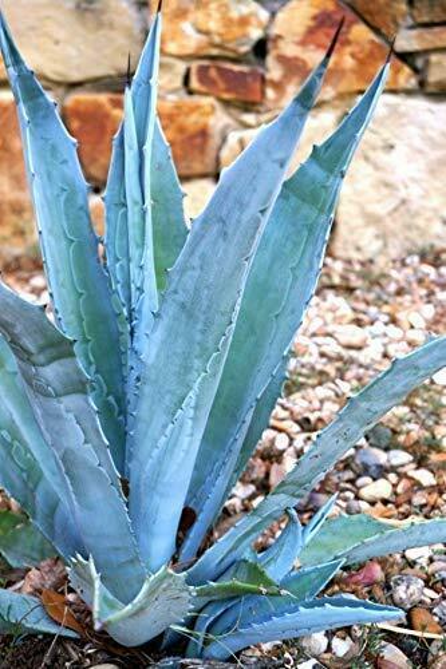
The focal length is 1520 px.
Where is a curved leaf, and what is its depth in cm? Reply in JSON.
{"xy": [292, 621], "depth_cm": 174.4}
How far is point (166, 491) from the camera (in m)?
1.777
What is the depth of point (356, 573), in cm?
214.0
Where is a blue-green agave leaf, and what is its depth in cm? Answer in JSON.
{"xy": [202, 328], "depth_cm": 165.7}
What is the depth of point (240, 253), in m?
1.587
